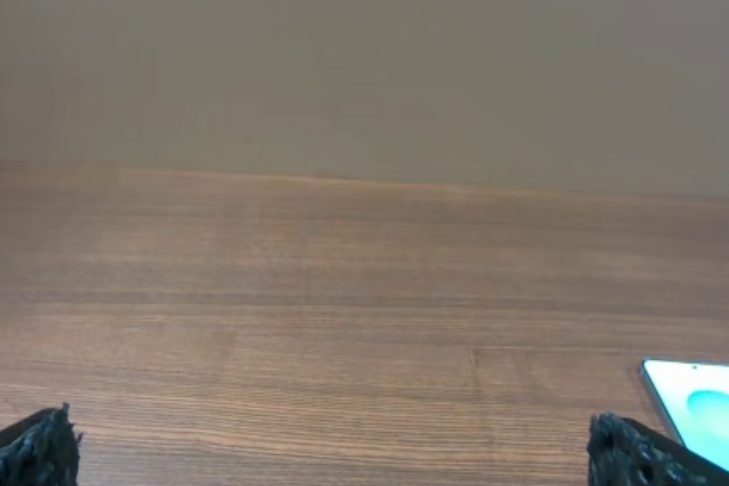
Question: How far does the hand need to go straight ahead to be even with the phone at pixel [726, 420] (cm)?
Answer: 17.3

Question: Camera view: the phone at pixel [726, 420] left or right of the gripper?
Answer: right

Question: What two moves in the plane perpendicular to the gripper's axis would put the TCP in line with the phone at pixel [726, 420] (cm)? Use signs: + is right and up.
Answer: 22.5, -16.1

